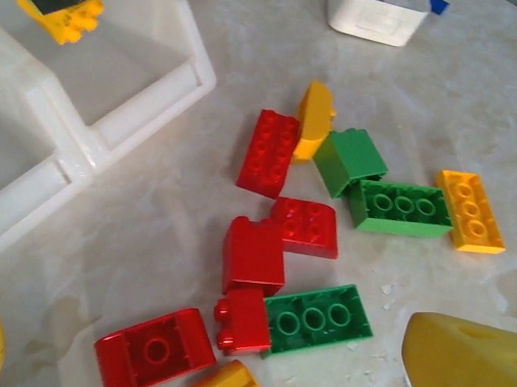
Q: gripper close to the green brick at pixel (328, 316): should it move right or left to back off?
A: Left.
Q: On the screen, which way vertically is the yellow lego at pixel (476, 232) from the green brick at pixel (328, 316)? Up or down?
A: Up.
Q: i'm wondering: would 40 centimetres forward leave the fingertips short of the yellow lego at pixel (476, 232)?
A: No.
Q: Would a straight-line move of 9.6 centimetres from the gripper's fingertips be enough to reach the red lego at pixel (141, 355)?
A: No.
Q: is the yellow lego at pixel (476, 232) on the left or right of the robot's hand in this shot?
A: Right.
